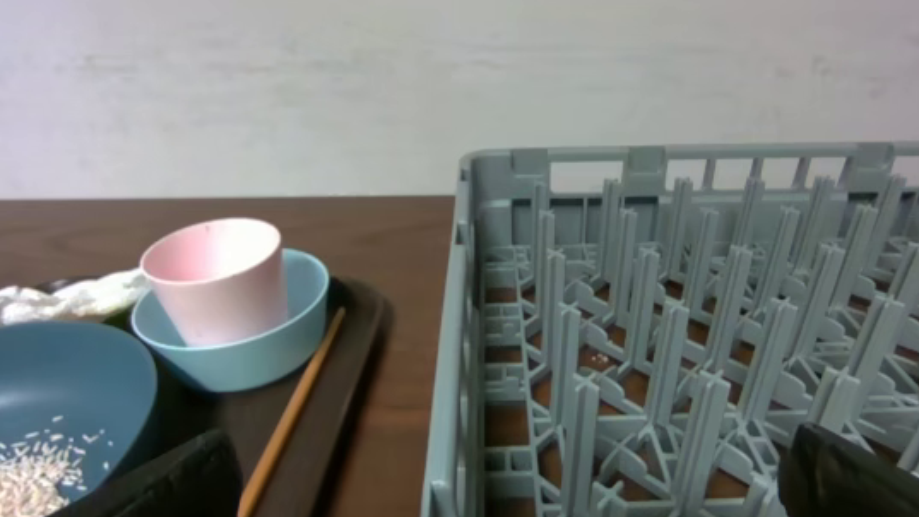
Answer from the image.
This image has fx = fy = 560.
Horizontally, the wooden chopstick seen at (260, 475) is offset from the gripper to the left.
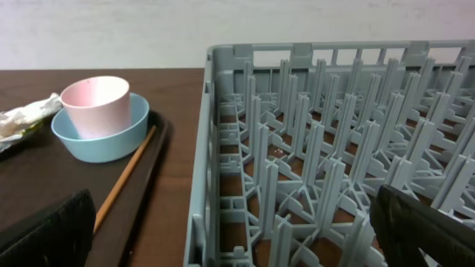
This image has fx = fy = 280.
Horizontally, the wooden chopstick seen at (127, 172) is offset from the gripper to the left.
